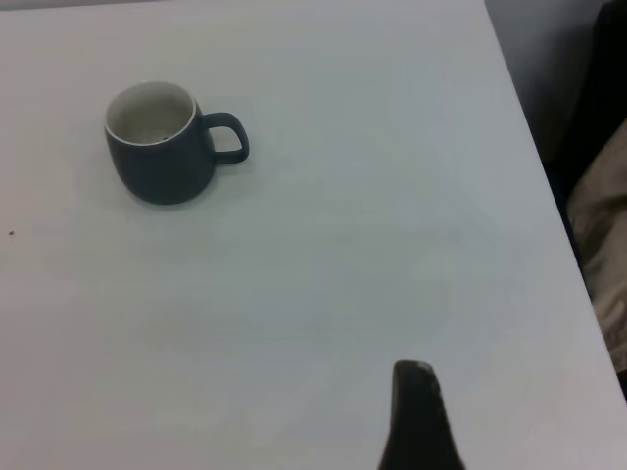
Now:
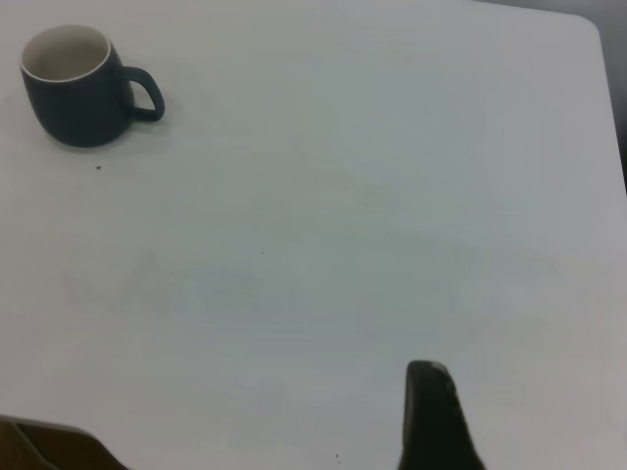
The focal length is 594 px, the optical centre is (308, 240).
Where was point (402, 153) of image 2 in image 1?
[316, 157]
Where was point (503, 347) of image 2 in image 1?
[447, 326]
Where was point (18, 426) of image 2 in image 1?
out of view
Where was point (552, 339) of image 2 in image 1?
[492, 308]
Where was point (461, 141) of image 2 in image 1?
[371, 134]
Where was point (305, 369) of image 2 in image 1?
[260, 393]
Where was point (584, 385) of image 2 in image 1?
[531, 345]
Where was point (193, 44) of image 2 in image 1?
[87, 89]
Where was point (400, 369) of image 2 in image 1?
[354, 371]
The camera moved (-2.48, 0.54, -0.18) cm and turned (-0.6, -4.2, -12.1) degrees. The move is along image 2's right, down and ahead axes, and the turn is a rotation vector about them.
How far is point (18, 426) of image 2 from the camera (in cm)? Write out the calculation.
Same point in image 1: out of view, so can't triangulate
Depth ≈ 44.5 cm
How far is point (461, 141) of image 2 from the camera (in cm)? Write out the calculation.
Same point in image 1: (371, 134)
Lens distortion: small
Without the rotation = (371, 134) rotated by (0.6, 4.2, 12.1) degrees = (437, 147)
Parallax in x = 437 − 461 = -24 px
Pixels from centre = 437 − 308 = 129 px
Depth = (focal length × move right − pixels from centre × move ahead) / parallax = (594 × (-2.48) − 129 × (-0.18)) / (-24) = (-1473.12 − (-23.22)) / (-24) = -1449.9 / (-24) = 60.4 cm
